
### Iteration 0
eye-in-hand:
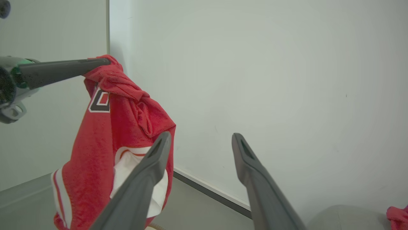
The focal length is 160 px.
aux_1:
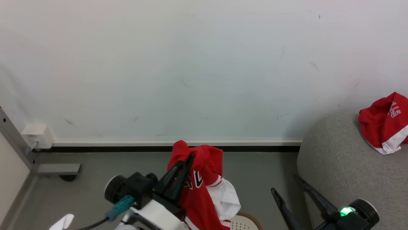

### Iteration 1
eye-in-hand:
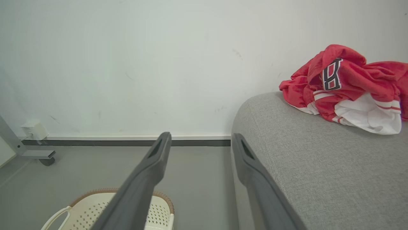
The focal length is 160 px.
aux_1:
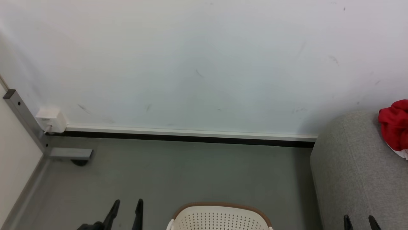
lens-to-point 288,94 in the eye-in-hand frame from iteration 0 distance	522 mm
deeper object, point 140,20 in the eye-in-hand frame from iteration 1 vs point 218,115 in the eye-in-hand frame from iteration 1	Point 218,115 in the eye-in-hand frame from iteration 1
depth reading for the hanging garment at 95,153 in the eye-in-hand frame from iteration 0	158 mm
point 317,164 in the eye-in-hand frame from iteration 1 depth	230 mm
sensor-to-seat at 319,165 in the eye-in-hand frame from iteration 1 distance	228 mm
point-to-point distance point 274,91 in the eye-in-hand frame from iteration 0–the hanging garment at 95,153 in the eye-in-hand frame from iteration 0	548 mm
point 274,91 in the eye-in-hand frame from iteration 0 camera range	543 mm
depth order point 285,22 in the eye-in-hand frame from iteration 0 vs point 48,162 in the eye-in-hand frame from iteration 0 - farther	Point 48,162 in the eye-in-hand frame from iteration 0
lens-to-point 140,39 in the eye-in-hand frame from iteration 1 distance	533 mm
